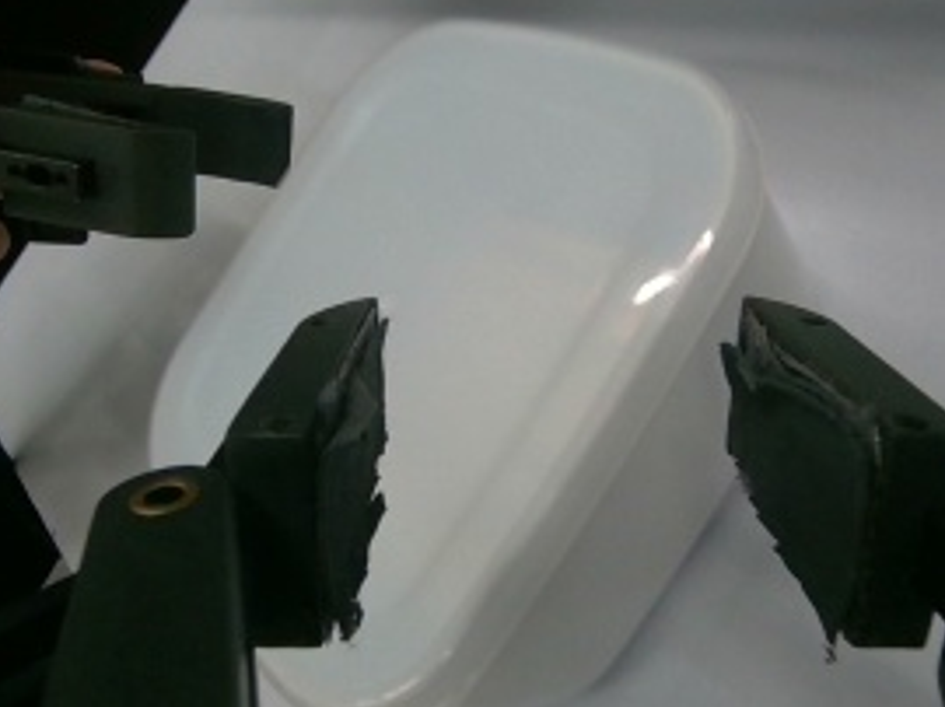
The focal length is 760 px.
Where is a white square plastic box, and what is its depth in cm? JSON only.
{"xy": [519, 197], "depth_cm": 13.9}
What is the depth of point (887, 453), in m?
0.066
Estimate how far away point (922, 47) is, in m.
0.174
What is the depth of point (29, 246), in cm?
43.6
